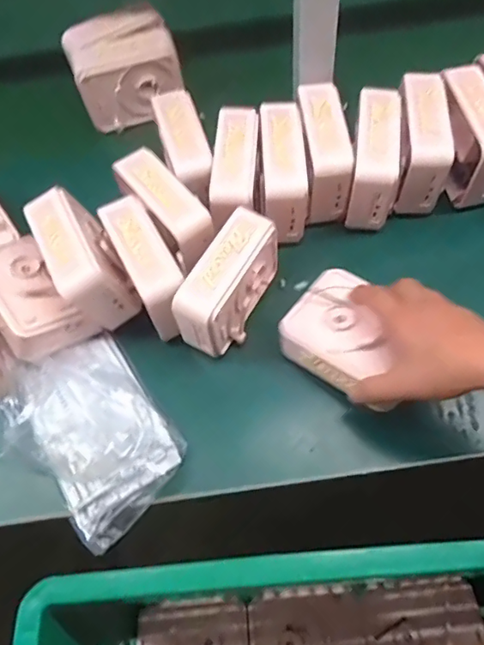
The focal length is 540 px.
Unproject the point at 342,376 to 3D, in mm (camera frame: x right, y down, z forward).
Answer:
(92, 49, 489)

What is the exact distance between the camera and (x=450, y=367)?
395 millimetres

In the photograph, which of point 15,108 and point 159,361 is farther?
point 15,108

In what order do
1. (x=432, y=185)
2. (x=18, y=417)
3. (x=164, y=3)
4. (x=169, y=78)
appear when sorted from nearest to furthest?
(x=18, y=417)
(x=432, y=185)
(x=169, y=78)
(x=164, y=3)

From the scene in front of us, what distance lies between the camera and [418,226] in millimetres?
604

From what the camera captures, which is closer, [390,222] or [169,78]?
[390,222]

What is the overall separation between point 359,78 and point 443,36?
140mm

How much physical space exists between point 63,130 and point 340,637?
849 millimetres

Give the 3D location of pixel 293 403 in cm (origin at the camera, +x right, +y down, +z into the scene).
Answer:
(5.4, 8.6, 56.9)

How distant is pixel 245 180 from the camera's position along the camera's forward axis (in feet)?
1.73

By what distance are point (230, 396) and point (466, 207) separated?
337 mm

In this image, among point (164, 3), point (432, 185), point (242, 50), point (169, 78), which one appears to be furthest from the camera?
point (164, 3)

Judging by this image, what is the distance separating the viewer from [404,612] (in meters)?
0.58

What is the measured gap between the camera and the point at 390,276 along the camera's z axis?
62.2cm

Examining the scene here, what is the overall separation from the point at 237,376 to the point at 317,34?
0.36 metres

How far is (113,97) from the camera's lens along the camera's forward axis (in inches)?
26.33

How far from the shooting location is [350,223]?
589 mm

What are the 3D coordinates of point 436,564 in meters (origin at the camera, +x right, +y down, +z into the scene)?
(0.142, 0.177, 0.388)

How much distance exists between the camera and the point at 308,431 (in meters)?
0.57

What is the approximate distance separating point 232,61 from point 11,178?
1.382 ft

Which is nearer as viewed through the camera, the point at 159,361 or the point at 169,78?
the point at 159,361

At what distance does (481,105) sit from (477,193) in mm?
89

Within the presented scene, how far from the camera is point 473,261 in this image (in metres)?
0.63
